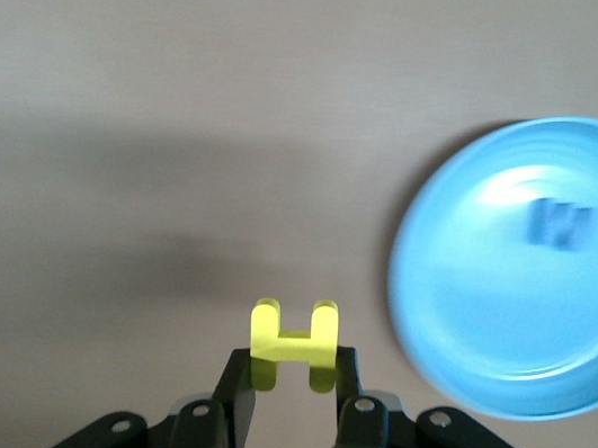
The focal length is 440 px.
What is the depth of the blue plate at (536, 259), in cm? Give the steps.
Actual size ≈ 19.5 cm
Edge pixels: (534, 121), (534, 419)
Apparent size = 419 - 121 = 298 px
Distance = focal length · actual size / apparent size = 440 · 19.5 / 298 = 28.8 cm
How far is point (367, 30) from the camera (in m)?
0.266
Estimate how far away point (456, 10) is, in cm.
26.7
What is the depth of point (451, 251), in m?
0.284
